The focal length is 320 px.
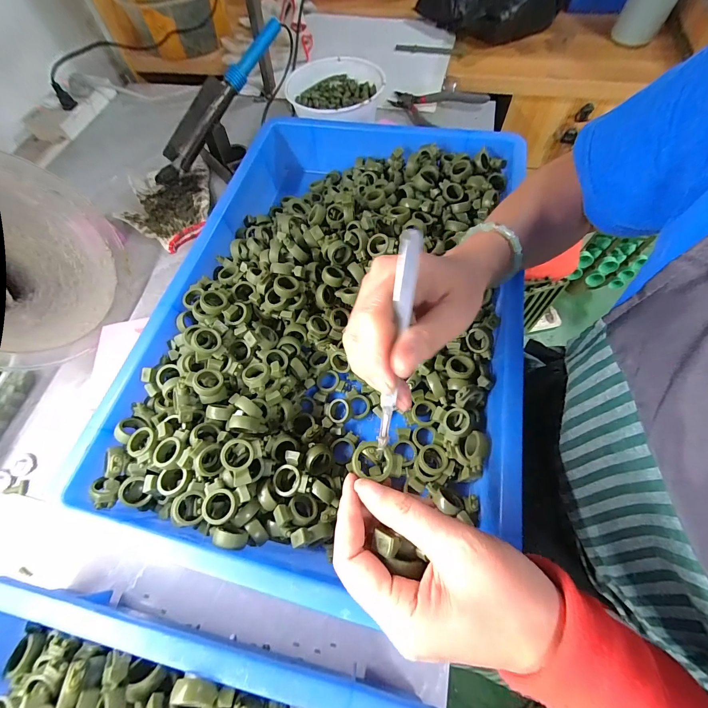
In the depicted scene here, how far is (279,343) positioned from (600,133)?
345 millimetres

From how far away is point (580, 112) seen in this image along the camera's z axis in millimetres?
642

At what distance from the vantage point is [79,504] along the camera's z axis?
0.860 ft

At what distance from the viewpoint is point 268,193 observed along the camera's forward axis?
20.70 inches

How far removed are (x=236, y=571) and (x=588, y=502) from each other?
0.929 feet

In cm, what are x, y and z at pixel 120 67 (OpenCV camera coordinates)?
(-57.5, -70.5, 77.8)

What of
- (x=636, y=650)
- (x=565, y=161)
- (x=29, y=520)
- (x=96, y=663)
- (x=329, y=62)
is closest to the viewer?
(x=636, y=650)

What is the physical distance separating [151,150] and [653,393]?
973 mm

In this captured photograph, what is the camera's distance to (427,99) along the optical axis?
24.20 inches

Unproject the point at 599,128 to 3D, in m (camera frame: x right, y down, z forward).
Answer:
(0.207, -0.190, 0.267)

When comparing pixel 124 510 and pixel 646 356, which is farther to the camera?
pixel 124 510

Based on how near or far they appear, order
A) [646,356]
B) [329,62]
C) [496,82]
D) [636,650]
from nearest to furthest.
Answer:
[636,650]
[646,356]
[329,62]
[496,82]

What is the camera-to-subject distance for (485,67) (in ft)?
2.119

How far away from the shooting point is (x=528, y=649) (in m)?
0.150

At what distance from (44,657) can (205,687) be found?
14.2 cm

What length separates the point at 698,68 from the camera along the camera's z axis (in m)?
0.203

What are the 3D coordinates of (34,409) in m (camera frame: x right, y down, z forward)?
(-0.386, 0.067, 0.382)

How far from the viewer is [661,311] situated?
19.3 cm

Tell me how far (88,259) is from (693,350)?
1.953 feet

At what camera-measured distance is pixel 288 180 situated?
0.538 meters

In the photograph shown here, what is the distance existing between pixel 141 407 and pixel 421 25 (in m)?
1.022

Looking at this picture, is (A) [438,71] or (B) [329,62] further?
(A) [438,71]
